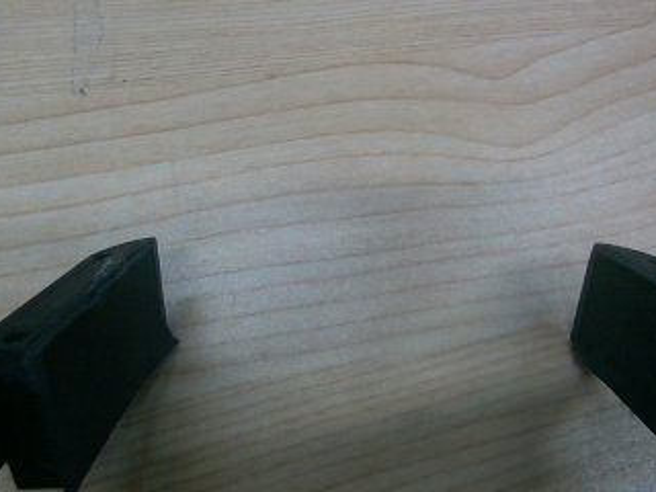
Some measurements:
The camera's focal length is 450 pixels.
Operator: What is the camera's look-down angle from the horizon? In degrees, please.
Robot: 65
